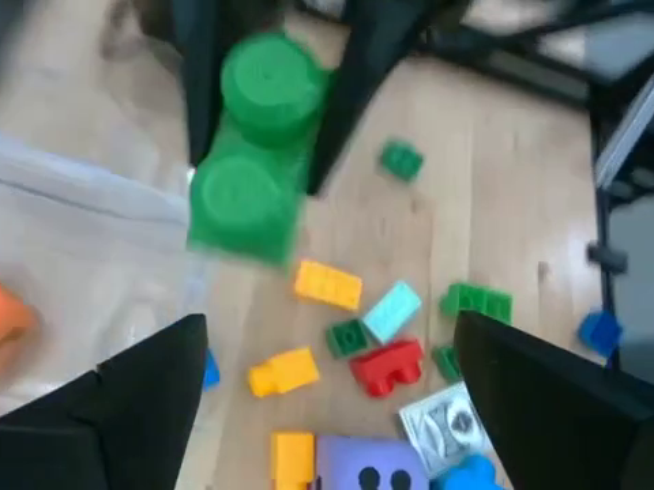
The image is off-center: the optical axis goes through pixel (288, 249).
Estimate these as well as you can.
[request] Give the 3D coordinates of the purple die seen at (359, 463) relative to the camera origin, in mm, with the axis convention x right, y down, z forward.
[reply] [53, 161, 330]
